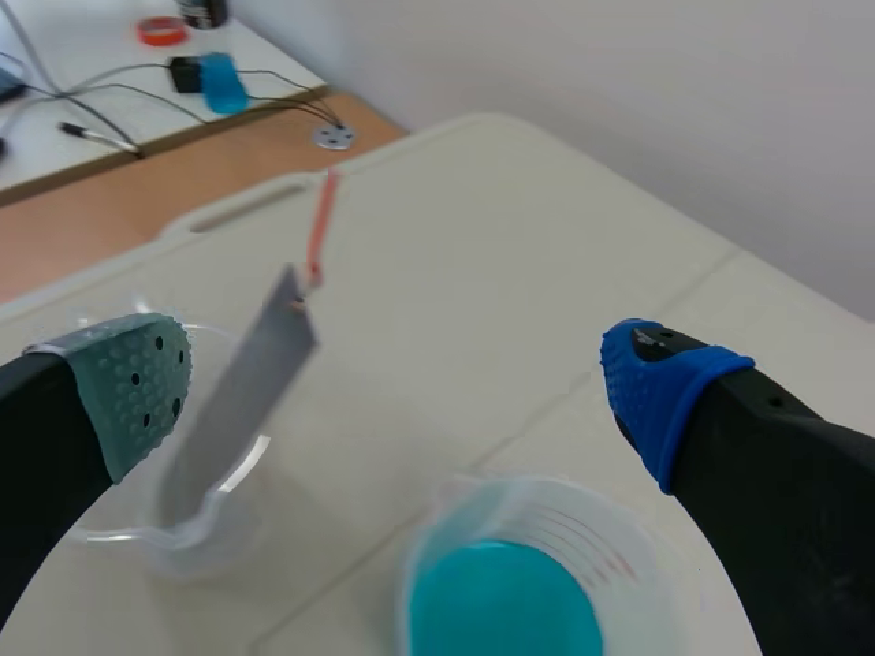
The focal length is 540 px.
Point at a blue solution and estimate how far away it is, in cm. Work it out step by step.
Pixel: (223, 89)
Edges: (202, 90), (238, 77)
Size in pixels = √((238 − 202)² + (90 − 77)²) = 38 px
Physical size ≈ 6.1 cm
Depth = focal length × physical size ÷ size in pixels = 540 × 6.1 ÷ 38 = 86.7 cm
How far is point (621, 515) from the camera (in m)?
0.19
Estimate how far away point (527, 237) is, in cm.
41.2
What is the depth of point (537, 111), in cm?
66.5
